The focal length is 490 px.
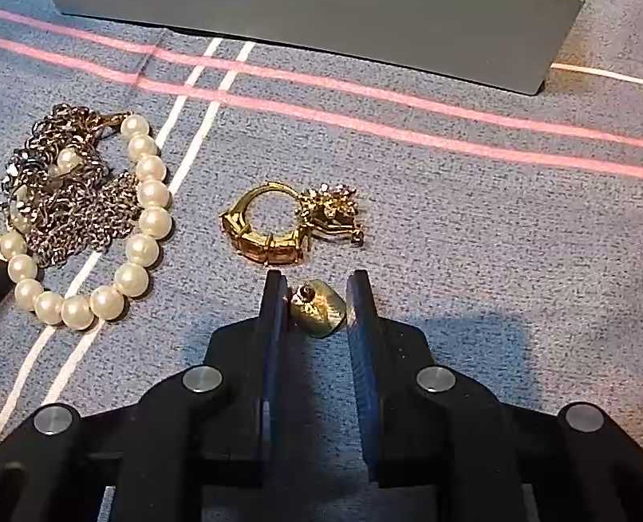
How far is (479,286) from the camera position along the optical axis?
13.0 centimetres

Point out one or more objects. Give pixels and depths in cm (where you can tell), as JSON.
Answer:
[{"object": "bed", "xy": [593, 281], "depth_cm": 12.5}, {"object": "small gold charm", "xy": [316, 307], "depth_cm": 12.8}, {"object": "gold ring", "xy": [264, 229]}]

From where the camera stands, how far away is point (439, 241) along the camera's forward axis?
13.5cm

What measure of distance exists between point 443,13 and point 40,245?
14.2 centimetres

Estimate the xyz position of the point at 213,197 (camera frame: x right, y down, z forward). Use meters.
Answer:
(-0.032, -0.019, 0.144)

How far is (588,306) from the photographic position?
123 mm

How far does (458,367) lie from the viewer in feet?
0.405

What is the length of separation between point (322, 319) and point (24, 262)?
9.1 centimetres

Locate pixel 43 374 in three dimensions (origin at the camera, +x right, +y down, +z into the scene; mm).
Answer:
(-77, 36, 122)

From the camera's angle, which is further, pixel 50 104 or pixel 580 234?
pixel 50 104

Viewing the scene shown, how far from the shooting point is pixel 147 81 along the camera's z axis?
0.159 m

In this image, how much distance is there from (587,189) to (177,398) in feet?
0.415

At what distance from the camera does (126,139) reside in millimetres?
151

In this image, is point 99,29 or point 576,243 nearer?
point 576,243

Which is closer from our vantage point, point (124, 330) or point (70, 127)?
point (124, 330)

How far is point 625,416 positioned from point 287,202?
11.6cm

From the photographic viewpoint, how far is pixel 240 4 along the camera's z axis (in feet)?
0.472

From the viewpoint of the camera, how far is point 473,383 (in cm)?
8.2
